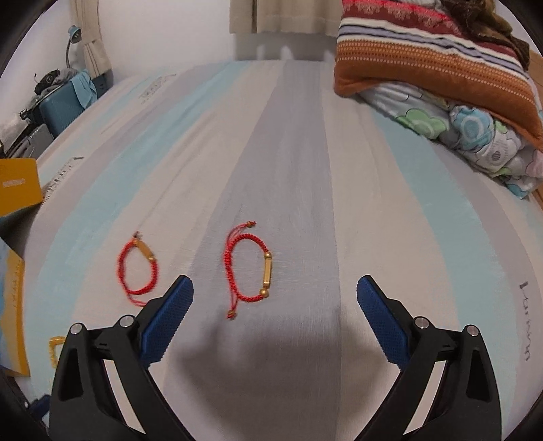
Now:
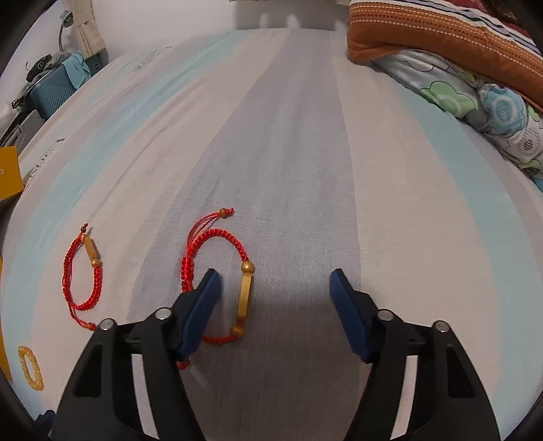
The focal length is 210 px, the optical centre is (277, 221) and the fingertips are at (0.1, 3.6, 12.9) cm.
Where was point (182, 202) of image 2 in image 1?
[218, 217]
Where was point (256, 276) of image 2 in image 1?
[273, 261]
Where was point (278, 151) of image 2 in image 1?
[282, 181]
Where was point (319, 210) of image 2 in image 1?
[311, 222]
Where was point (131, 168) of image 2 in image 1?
[168, 190]
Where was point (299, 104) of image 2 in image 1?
[295, 141]
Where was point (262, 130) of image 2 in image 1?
[269, 164]
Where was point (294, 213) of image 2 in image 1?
[296, 224]
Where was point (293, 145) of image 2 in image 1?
[292, 176]
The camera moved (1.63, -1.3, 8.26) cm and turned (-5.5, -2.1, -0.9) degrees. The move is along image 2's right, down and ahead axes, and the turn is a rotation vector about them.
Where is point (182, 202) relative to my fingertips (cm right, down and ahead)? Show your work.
In image 1: (218, 217)
Lens distortion: too large to triangulate
Depth ≈ 15.5 cm
Right of the camera ≈ -7.6 cm
Down from the camera ≈ -1.5 cm
Offset = (right, down, depth) - fingertips = (-7.6, -1.5, 15.5) - (0.1, 3.6, 12.9) = (-7.7, -5.1, 2.6) cm
Would the fingertips close on that exact spot? no
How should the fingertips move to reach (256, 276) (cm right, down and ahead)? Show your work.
In image 1: (273, 261)
Lens distortion: small
With the camera's turn undone = (273, 261) rotated by (5.5, 2.1, 0.9) degrees = (280, 240)
Parallax in y = 240 - 276 = -36 px
Pixels from centre = 240 - 221 = 19 px
Depth = (focal length · move down - pixels from centre · move ahead) / parallax = (210 · (-1.3) - 19 · 8.26) / (-36) = (-273 - 156.94) / (-36) = -429.94 / (-36) = 11.9 cm
Right of the camera = (x - centre x) · depth / focal length = (256 - 277) · 11.9 / 210 = -1.2 cm
Down from the camera = (y - centre y) · depth / focal length = (276 - 221) · 11.9 / 210 = 3.1 cm
Offset = (right, down, depth) - fingertips = (-1.2, 3.1, 11.9) - (0.1, 3.6, 12.9) = (-1.3, -0.5, -1.0) cm
Would the fingertips close on that exact spot? yes
